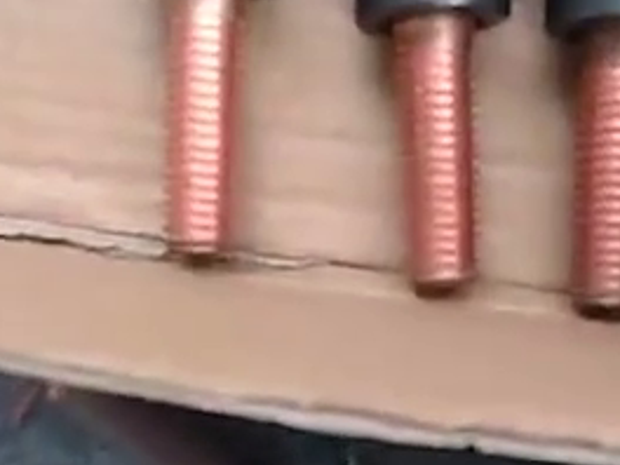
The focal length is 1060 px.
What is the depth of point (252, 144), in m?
0.13
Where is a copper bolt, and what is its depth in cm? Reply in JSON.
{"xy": [430, 48], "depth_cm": 11.4}
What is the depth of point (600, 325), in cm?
11.9
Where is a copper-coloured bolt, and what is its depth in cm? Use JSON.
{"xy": [618, 88], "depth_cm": 11.3}
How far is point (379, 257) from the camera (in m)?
0.13
